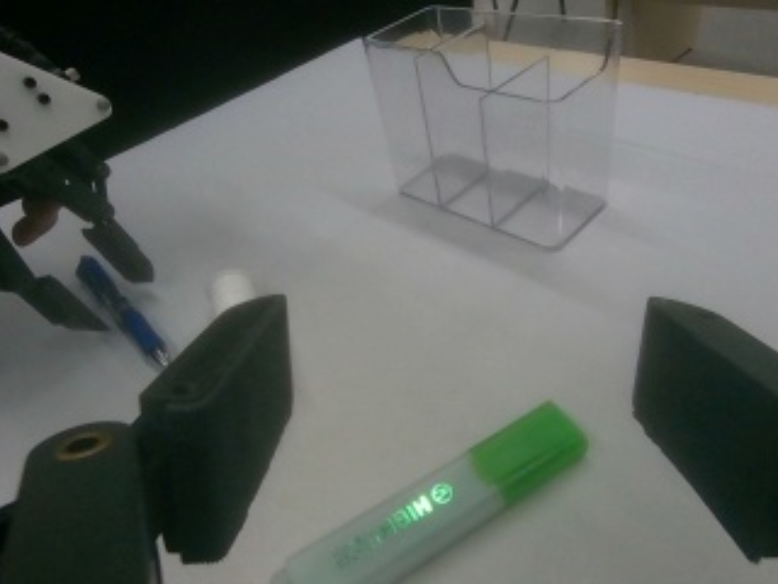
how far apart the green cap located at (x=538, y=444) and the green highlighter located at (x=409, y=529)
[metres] 0.055 m
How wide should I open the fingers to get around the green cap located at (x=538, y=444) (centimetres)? 2.3 cm
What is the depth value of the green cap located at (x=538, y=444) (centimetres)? 19.4 cm
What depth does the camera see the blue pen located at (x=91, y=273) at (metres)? 0.336 m
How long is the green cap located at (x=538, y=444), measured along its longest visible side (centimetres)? 4.0 cm
